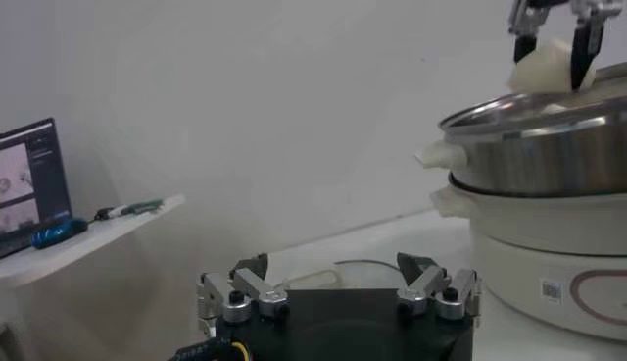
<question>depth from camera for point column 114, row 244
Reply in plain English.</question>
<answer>Point column 114, row 244 has a depth from the camera of 33.0 inches.</answer>
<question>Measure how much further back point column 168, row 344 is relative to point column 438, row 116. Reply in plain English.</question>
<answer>Relative to the camera, point column 168, row 344 is deeper than point column 438, row 116 by 7.6 inches.</answer>
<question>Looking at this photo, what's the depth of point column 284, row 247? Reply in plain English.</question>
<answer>The distance between the camera and point column 284, row 247 comes out to 31.3 inches.</answer>
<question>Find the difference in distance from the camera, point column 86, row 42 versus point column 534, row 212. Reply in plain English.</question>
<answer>Taking point column 534, row 212 as the reference, point column 86, row 42 is farther away by 17.6 inches.</answer>
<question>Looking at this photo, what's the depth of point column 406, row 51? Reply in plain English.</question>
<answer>From the lens, point column 406, row 51 is about 26.6 inches away.</answer>
